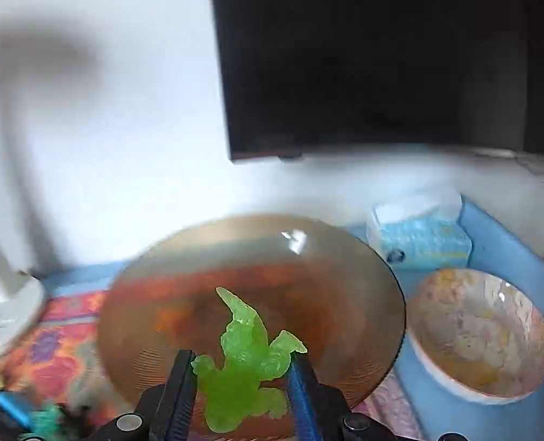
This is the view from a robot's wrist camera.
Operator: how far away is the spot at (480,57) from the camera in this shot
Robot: Approximately 30.8 cm
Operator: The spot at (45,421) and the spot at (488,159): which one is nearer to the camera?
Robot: The spot at (45,421)
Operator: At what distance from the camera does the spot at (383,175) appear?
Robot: Approximately 48.2 cm
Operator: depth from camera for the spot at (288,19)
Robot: Approximately 26.7 cm
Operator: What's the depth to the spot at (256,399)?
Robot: Approximately 10.4 cm
